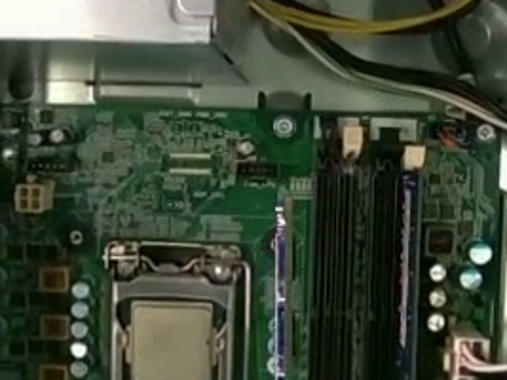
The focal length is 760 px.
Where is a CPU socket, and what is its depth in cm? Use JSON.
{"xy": [177, 293], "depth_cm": 27.5}
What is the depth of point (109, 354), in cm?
28.0
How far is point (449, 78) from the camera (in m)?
0.269
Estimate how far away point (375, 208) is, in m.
0.269
